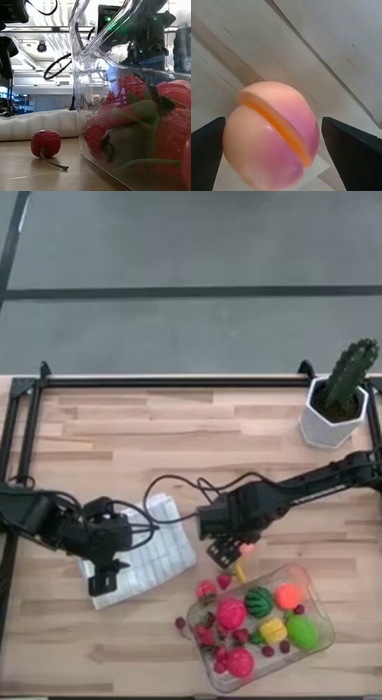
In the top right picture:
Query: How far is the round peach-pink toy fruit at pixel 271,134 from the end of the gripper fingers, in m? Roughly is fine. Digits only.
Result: 0.02
